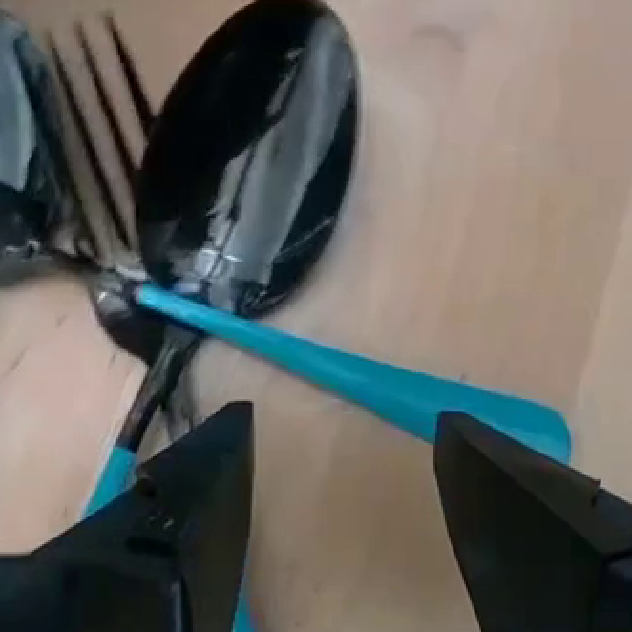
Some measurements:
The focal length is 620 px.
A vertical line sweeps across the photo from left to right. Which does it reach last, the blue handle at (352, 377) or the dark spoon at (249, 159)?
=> the blue handle
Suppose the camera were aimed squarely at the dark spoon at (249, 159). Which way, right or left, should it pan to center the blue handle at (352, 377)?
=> right
